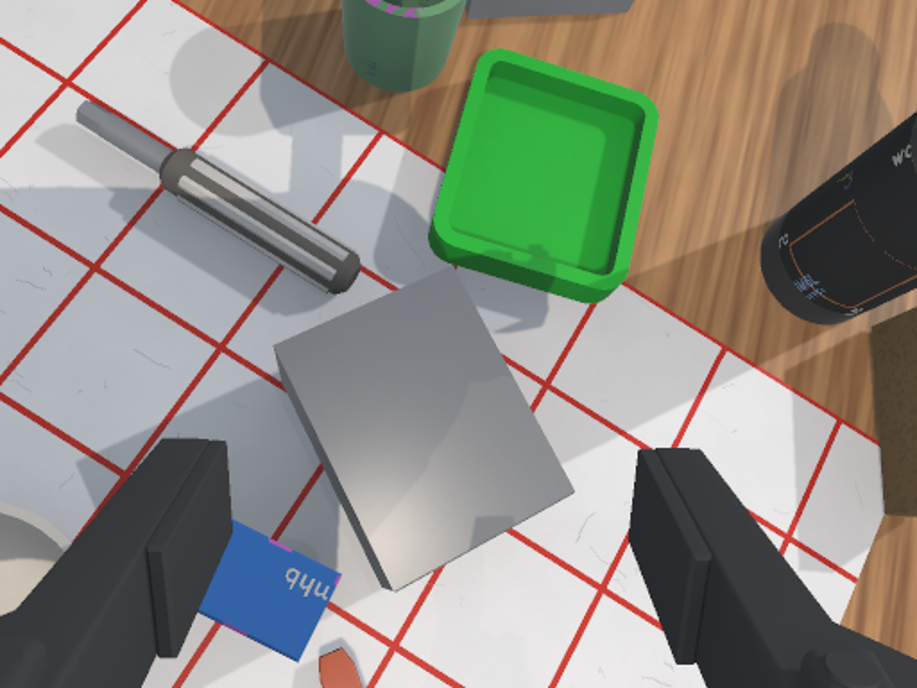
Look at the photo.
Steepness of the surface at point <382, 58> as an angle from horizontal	87°
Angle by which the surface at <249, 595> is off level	0°
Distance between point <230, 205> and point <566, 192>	0.127 meters
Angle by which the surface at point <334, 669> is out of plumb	81°
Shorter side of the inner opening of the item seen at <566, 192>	0.064 meters
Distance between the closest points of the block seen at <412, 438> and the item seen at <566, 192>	0.021 meters
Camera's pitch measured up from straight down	18°
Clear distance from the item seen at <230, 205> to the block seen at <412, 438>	0.018 meters
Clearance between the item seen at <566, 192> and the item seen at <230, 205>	0.028 meters
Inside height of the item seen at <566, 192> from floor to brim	0.011 meters
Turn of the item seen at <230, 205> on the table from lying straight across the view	31°
